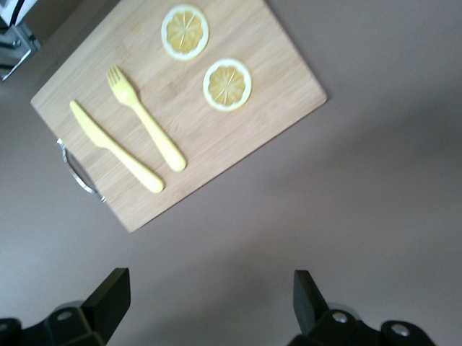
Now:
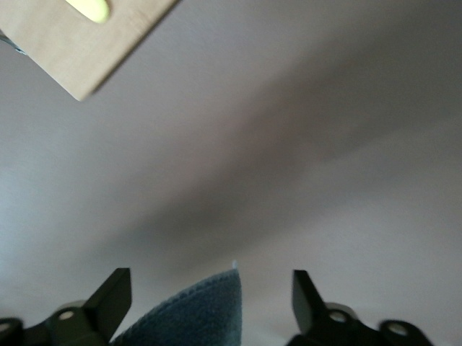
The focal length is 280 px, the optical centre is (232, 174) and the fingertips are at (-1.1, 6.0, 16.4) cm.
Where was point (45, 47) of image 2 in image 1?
[119, 199]
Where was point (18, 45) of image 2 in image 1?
[104, 196]
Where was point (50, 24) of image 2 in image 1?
[127, 189]
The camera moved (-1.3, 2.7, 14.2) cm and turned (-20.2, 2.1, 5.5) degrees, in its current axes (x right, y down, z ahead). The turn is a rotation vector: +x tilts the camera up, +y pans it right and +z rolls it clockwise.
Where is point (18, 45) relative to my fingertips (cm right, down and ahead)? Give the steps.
Match in image 1: (104, 196)
Lens distortion: small
Without the rotation = (104, 196) rotated by (20.2, -2.1, -5.5) degrees = (85, 108)
Parallax in x = 85 - 18 = 67 px
Pixels from centre = 85 - 232 = -147 px
Depth = (focal length * move right - pixels from centre * move ahead) / parallax = (280 * (-1.3) - (-147) * 14.2) / 67 = (-364 - (-2087.4)) / 67 = 1723.4 / 67 = 25.7 cm
Right of the camera ≈ -19.9 cm
Down from the camera ≈ -12.0 cm
From the fingertips = (right, down, depth) - fingertips = (-19.9, -12.0, 25.7) - (-1.1, 6.0, 16.4) = (-18.8, -18.0, 9.3) cm
Between the fingers? no
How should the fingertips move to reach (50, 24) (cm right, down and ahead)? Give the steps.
Match in image 1: (127, 189)
Lens distortion: small
Without the rotation = (127, 189) rotated by (20.2, -2.1, -5.5) degrees = (108, 99)
Parallax in y = 99 - 24 = 75 px
Pixels from centre = 99 - 174 = -75 px
Depth = (focal length * move down - pixels from centre * move ahead) / parallax = (280 * 2.7 - (-75) * 14.2) / 75 = (756 - (-1065)) / 75 = 1821 / 75 = 24.3 cm
Right of the camera ≈ -16.0 cm
Down from the camera ≈ -13.1 cm
From the fingertips = (right, down, depth) - fingertips = (-16.0, -13.1, 24.3) - (-1.1, 6.0, 16.4) = (-14.9, -19.1, 7.9) cm
Between the fingers? no
